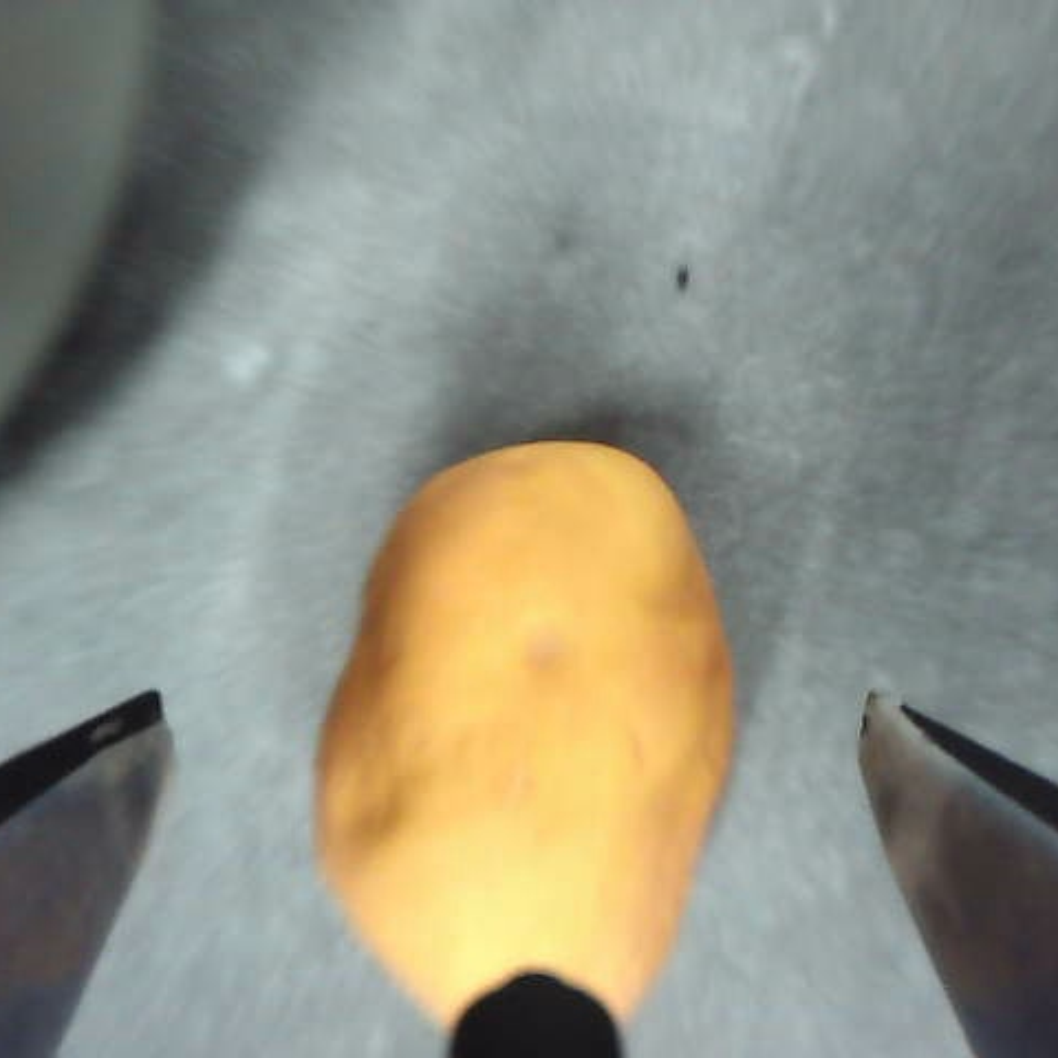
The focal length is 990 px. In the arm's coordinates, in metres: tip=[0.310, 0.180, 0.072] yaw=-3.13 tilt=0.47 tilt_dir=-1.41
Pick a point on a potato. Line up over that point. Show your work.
Potato: pixel (530, 728)
Where the gripper would land: (519, 717)
Offset right in the image ~ 0.002 m
Offset up in the image ~ -0.001 m
Image right, in the arm's axes = (cos(yaw), sin(yaw)) = (cos(-3.13), sin(-3.13)) = (-1.000, -0.012)
Image up, in the arm's axes = (-sin(yaw), cos(yaw)) = (0.012, -1.000)
Move = offset right * image right + offset up * image up = 0.002 * (-1.000, -0.012) + (-0.001) * (0.012, -1.000) = (-0.002, 0.001) m
Goal = tip + move = (0.310, 0.180) + (-0.002, 0.001) = (0.308, 0.181) m
Length of the move = sqrt((-0.002)**2 + 0.001**2) = 0.002 m
Lined up already (within 0.02 m)? 0.002 < 0.02, so yes
